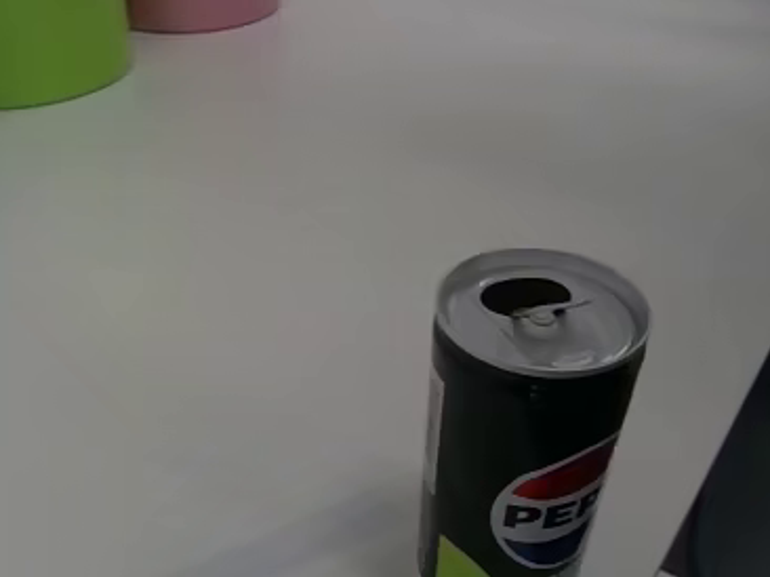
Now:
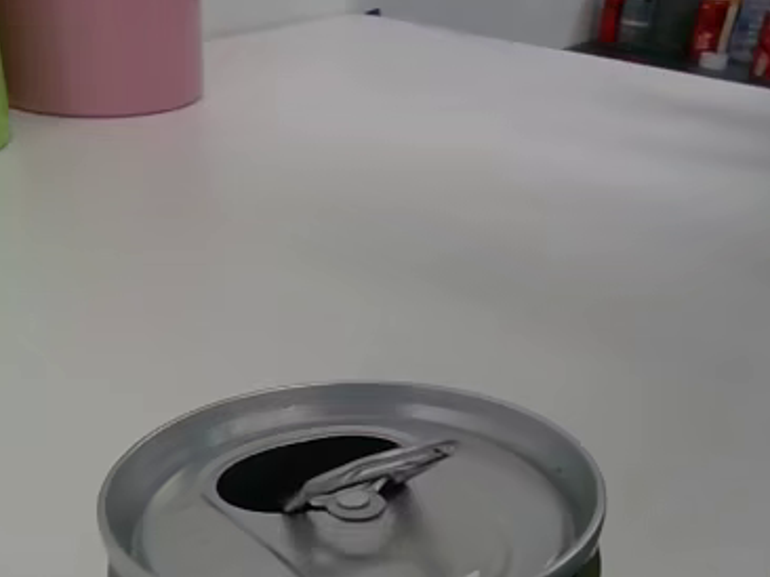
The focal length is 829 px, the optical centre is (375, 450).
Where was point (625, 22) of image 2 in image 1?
out of view
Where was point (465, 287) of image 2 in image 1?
[528, 173]
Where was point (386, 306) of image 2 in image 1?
[466, 192]
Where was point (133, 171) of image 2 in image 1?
[242, 83]
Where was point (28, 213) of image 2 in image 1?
[170, 128]
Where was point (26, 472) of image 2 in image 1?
[236, 325]
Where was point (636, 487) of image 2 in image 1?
[658, 320]
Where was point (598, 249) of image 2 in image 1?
[635, 134]
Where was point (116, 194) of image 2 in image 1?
[235, 106]
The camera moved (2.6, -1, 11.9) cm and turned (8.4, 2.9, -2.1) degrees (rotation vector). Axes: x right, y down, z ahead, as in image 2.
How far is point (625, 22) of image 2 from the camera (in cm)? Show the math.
Same point in image 1: out of view, so can't triangulate
Depth ≈ 150.0 cm
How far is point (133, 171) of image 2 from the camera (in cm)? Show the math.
Same point in image 1: (242, 83)
Lens distortion: small
Corrected for the turn = (242, 83) rotated by (-8.4, -2.9, 2.1) degrees = (217, 213)
Shift in x = 217 - 133 = 84 px
Pixels from centre = 217 - 375 = -158 px
Depth = (focal length × move right - pixels from centre × move ahead) / shift = (829 × 2.6 - (-158) × 11.9) / 84 = (2155.4 - (-1880.2)) / 84 = 4035.6 / 84 = 48.0 cm
